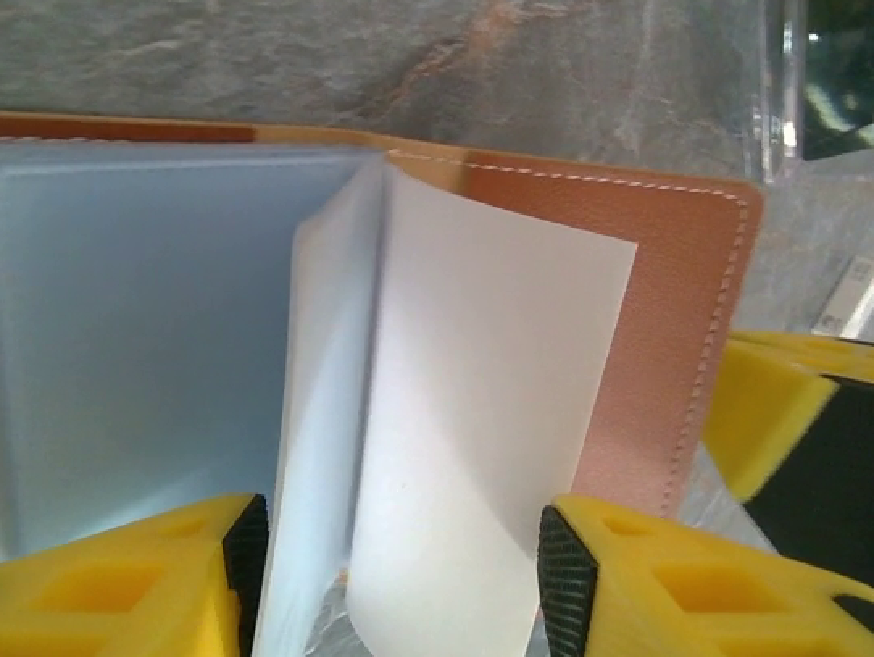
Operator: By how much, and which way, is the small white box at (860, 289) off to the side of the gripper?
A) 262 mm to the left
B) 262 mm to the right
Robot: B)
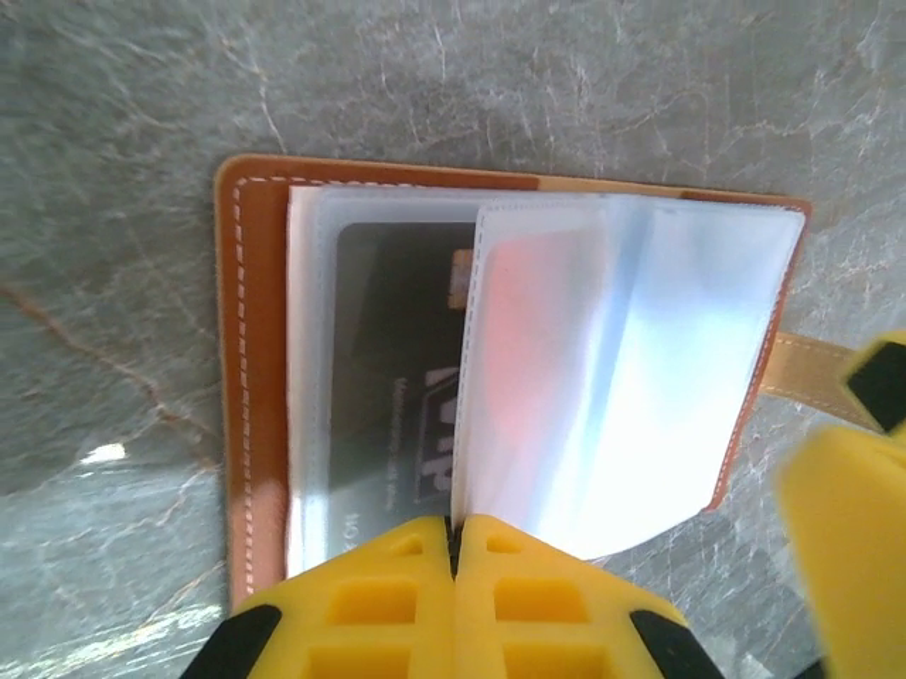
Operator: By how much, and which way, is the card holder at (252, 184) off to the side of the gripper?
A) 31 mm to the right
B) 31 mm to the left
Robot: B)
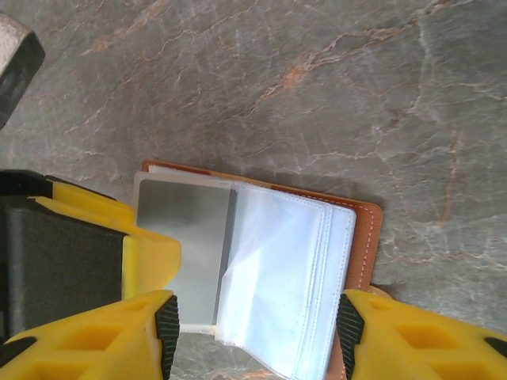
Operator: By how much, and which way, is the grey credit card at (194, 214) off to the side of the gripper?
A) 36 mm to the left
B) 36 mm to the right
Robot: A)
